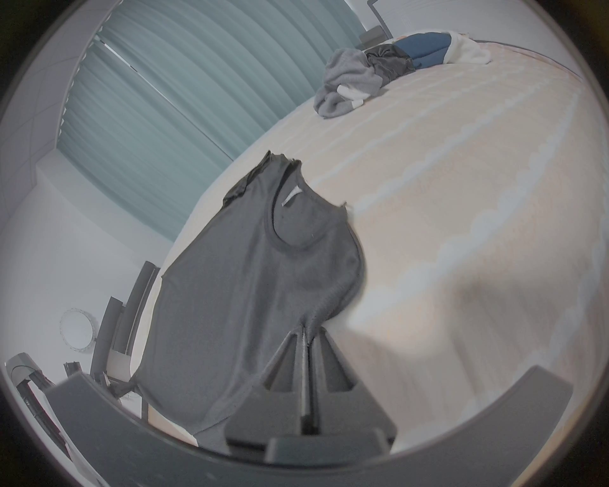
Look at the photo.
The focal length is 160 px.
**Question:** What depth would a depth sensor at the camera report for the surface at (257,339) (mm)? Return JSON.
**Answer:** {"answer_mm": 120}

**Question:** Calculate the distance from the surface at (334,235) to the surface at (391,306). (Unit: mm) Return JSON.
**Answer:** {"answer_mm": 63}

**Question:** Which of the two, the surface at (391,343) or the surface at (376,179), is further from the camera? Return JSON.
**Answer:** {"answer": "surface at (376,179)"}

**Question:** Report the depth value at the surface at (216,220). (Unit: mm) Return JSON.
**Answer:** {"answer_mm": 384}

